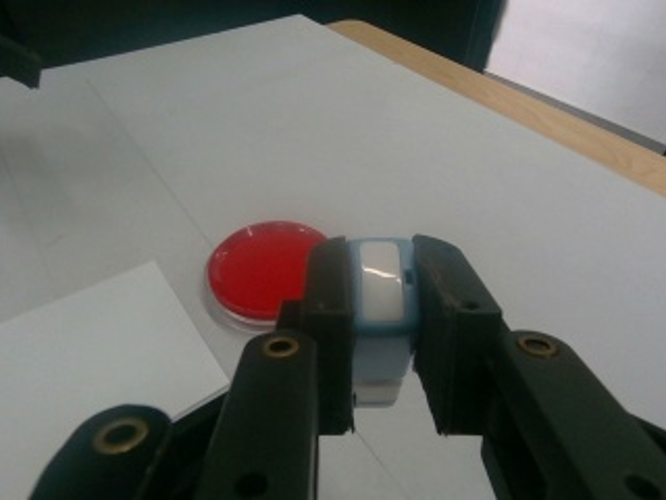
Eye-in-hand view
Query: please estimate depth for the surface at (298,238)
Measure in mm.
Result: It's about 281 mm away.
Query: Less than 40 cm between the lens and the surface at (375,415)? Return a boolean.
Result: true
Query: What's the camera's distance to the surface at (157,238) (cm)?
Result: Roughly 30.0 cm from the viewpoint.
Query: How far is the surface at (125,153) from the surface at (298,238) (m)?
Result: Roughly 0.189 m.
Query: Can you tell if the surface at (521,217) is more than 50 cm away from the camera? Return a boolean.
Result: false
